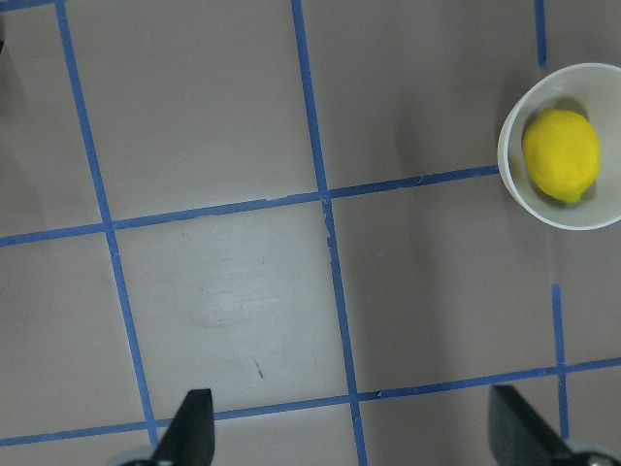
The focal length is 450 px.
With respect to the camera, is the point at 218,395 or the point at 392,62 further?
the point at 218,395

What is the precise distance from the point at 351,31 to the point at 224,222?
23.7 cm

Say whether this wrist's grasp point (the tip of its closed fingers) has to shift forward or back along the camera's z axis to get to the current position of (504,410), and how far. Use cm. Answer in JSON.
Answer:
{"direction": "back", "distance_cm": 2.8}

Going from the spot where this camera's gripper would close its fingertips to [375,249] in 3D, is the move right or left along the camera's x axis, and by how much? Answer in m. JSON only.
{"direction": "right", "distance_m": 0.056}

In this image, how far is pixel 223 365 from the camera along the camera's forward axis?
0.514m

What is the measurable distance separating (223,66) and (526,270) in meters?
0.391

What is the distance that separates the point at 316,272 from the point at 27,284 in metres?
0.321

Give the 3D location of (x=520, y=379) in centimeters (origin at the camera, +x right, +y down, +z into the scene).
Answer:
(23.8, 16.5, 51.5)

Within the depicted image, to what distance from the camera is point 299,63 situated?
0.461m

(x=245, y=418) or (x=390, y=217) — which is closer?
(x=390, y=217)

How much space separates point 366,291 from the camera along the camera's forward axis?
499mm

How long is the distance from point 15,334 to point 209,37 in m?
0.393

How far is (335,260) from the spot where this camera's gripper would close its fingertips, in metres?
0.335

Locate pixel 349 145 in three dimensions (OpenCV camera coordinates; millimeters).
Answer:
(39, -94, 474)

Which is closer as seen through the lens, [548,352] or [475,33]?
[475,33]

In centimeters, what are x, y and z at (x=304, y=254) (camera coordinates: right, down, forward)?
(-1.0, 2.2, 49.3)

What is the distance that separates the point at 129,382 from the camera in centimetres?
51.7

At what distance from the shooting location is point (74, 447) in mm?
530

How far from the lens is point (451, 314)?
19.82 inches

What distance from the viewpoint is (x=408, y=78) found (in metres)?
0.463

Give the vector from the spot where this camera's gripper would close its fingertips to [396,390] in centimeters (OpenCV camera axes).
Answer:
(8.3, 12.2, 35.8)

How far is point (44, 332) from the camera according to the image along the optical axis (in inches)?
19.98

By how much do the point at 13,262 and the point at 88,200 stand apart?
0.113 metres

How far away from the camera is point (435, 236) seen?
0.489 meters

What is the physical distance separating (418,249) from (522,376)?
0.632ft
